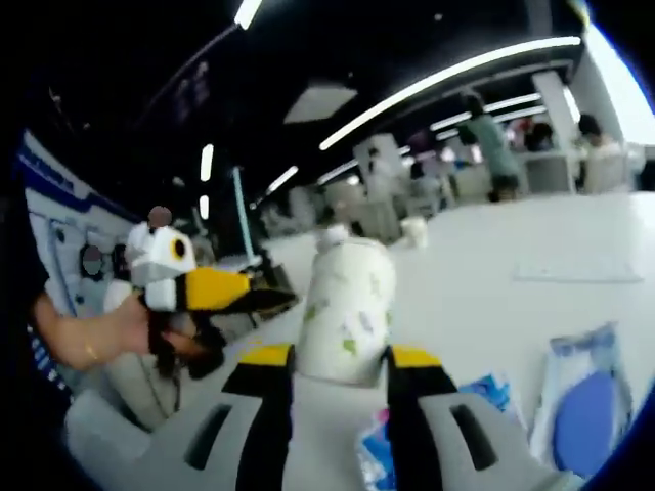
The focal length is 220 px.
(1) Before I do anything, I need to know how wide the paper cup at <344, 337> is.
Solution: about 46 millimeters
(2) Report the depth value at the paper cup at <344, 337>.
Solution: about 100 millimeters
